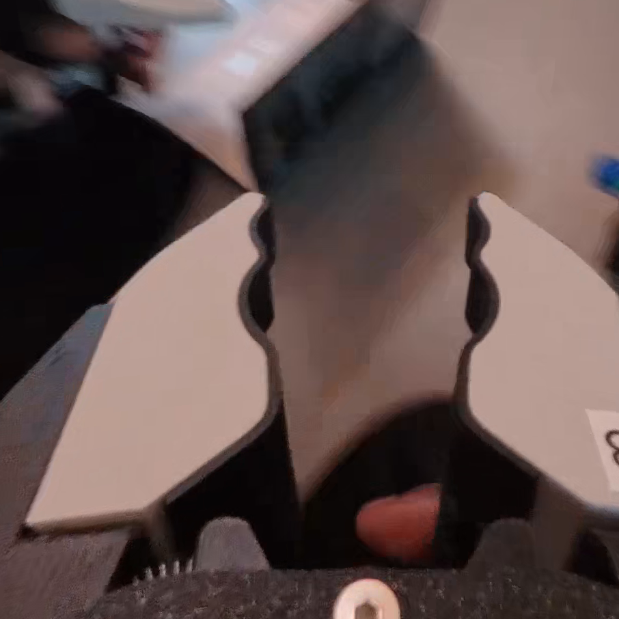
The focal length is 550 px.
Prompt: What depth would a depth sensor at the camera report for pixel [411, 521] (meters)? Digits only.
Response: 0.163

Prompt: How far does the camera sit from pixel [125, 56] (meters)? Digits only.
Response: 0.213

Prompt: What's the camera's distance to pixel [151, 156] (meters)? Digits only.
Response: 0.265

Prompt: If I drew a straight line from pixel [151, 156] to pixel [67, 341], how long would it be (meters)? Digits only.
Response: 0.195

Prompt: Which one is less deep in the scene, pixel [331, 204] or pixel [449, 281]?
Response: pixel [449, 281]

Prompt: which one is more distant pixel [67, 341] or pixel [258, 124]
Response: pixel [258, 124]

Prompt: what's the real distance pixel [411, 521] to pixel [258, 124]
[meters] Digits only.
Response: 0.137

